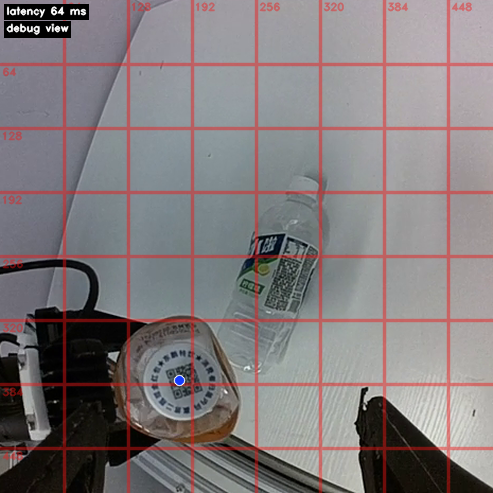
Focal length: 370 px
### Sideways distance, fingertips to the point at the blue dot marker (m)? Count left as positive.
0.020

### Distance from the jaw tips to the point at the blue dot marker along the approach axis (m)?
0.038

